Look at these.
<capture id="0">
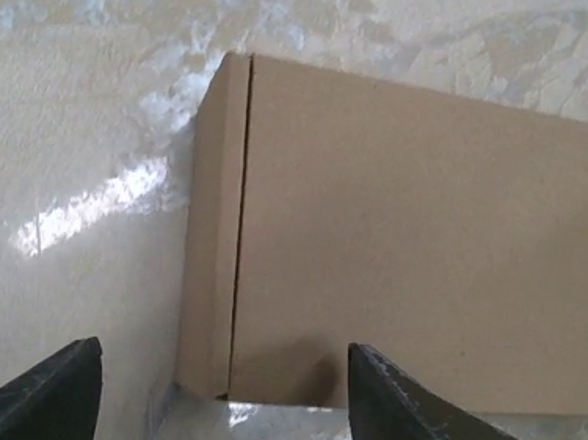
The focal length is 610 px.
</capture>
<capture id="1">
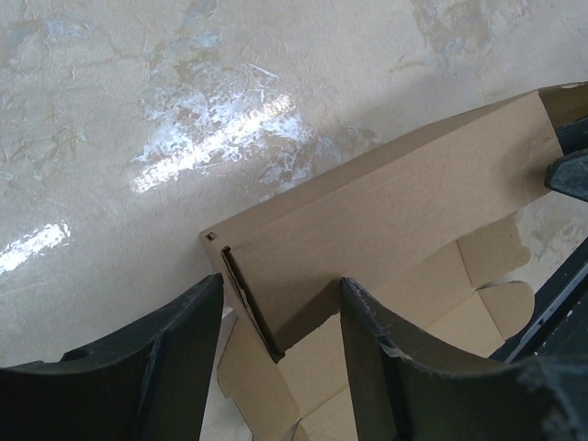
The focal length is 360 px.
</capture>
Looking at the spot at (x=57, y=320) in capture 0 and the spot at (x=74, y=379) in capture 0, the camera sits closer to the spot at (x=74, y=379) in capture 0.
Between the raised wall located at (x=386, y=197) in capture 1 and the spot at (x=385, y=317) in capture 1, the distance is 7.0 cm.
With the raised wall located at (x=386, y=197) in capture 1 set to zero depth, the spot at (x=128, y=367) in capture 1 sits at -9.0 cm.
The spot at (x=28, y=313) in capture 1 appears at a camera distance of 18.3 cm.
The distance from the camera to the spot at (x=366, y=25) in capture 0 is 23.8 cm.
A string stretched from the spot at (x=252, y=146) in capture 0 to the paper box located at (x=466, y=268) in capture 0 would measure 6.9 cm.
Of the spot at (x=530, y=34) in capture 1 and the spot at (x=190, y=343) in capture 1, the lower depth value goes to the spot at (x=190, y=343) in capture 1.
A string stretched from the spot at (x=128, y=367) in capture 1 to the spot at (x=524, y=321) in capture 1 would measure 34.5 cm.
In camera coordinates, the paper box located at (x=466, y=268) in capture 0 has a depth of 17.3 cm.
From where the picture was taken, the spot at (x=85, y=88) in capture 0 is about 19.7 cm away.
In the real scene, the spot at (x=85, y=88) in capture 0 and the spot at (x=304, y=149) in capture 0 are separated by 8.2 cm, point to point.
